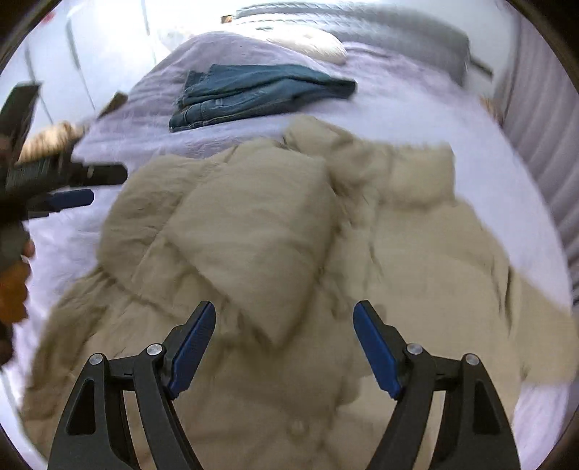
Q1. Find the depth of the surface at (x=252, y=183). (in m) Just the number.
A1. 0.206

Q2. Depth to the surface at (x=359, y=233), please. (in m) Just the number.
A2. 0.185

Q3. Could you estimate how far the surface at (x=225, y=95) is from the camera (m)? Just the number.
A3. 0.431

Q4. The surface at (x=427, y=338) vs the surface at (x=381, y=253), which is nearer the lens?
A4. surface at (x=427, y=338)

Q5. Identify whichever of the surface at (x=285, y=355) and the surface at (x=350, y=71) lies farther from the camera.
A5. surface at (x=350, y=71)

